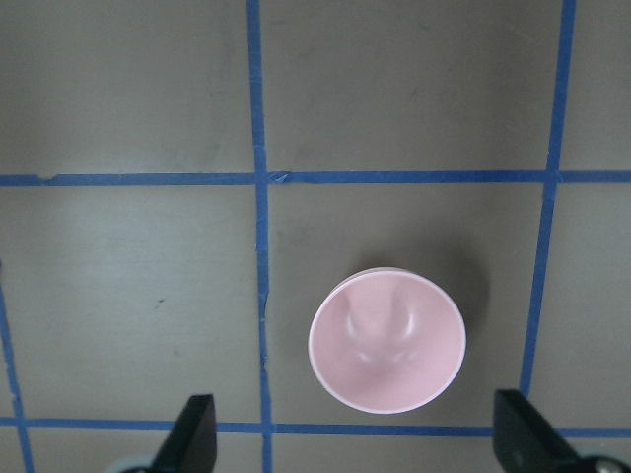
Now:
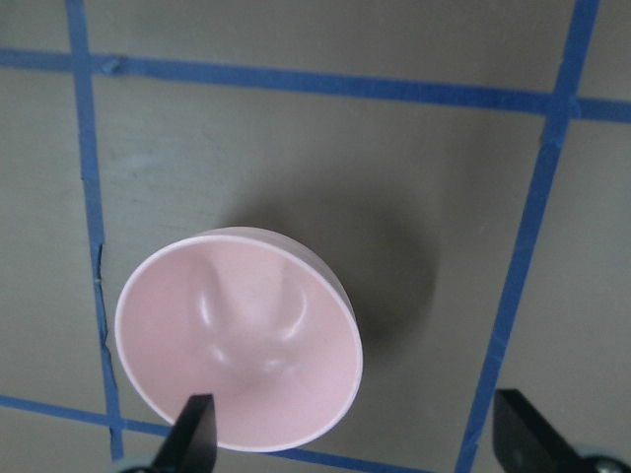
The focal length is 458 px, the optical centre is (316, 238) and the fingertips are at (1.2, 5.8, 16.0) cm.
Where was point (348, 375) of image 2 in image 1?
[455, 350]
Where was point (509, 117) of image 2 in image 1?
[522, 186]
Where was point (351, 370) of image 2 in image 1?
[457, 346]
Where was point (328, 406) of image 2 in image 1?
[442, 374]
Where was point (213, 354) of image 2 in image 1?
[357, 355]
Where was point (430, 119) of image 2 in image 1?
[477, 192]
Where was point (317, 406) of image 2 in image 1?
[434, 376]
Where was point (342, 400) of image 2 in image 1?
[453, 367]
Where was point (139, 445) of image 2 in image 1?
[284, 444]
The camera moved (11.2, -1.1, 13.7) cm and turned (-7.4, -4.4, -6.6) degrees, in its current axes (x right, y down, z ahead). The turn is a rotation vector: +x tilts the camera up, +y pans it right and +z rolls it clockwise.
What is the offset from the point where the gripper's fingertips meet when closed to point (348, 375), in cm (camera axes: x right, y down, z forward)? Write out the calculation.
In image 1: (455, 350)
Lens distortion: small
With the camera's turn undone = (455, 350) rotated by (7.4, 4.4, 6.6) degrees = (480, 308)
Parallax in x = 480 - 348 = 132 px
Pixels from centre = 480 - 316 = 164 px
Depth = (focal length · move right - pixels from centre · move ahead) / parallax = (458 · 11.2 - 164 · 13.7) / 132 = (5129.6 - 2246.8) / 132 = 2882.8 / 132 = 21.8 cm
Right of the camera = (x - centre x) · depth / focal length = (348 - 316) · 21.8 / 458 = 1.5 cm
Down from the camera = (y - centre y) · depth / focal length = (375 - 238) · 21.8 / 458 = 6.5 cm
Offset = (right, down, depth) - fingertips = (1.5, 6.5, 21.8) - (1.2, 5.8, 16.0) = (0.3, 0.7, 5.8) cm
Between the fingers? no
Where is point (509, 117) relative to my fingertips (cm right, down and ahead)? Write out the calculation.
In image 1: (522, 186)
Lens distortion: small
With the camera's turn undone = (522, 186) rotated by (7.4, 4.4, 6.6) degrees = (579, 150)
Parallax in x = 579 - 509 = 70 px
Pixels from centre = 579 - 316 = 263 px
Depth = (focal length · move right - pixels from centre · move ahead) / parallax = (458 · 11.2 - 263 · 13.7) / 70 = (5129.6 - 3603.1) / 70 = 1526.5 / 70 = 21.8 cm
Right of the camera = (x - centre x) · depth / focal length = (509 - 316) · 21.8 / 458 = 9.2 cm
Down from the camera = (y - centre y) · depth / focal length = (117 - 238) · 21.8 / 458 = -5.8 cm
Offset = (right, down, depth) - fingertips = (9.2, -5.8, 21.8) - (1.2, 5.8, 16.0) = (8.0, -11.6, 5.8) cm
Between the fingers? no
